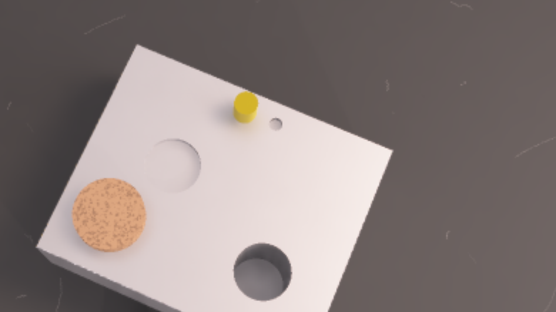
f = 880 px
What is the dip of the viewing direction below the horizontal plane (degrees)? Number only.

73

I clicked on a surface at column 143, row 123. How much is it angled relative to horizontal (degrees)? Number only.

0

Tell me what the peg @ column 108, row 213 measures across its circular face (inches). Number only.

2

